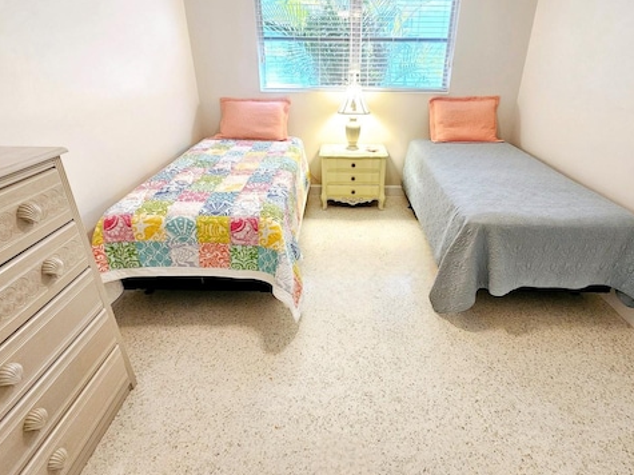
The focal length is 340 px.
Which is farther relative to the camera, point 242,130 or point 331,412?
point 242,130

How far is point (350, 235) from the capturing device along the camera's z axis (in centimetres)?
264

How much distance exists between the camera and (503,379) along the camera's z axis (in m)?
1.49

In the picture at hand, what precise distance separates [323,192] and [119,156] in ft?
5.05

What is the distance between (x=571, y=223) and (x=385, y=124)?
6.08 feet

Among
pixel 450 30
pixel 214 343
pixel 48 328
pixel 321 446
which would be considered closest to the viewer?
pixel 48 328

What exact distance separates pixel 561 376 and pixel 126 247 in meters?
2.08

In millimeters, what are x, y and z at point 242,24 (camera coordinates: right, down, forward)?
(-621, -1796, 2724)

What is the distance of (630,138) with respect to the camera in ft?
5.46

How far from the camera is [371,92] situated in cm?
291

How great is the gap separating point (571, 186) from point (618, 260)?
0.54m

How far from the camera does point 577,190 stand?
1.86 m

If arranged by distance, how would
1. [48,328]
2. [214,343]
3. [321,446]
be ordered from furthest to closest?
[214,343] > [321,446] > [48,328]

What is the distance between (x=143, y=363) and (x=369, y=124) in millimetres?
2469

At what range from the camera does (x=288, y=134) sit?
3112mm

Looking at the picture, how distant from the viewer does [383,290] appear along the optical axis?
205cm

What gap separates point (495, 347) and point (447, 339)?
22 cm

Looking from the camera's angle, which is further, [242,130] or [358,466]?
[242,130]

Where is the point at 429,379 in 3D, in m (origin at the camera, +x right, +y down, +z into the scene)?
(0.49, 0.61, 1.51)

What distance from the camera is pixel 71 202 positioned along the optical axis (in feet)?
3.66

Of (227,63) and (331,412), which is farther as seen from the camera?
(227,63)

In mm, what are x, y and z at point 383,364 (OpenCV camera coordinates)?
(311, 570, 1590)

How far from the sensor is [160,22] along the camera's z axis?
7.80 ft
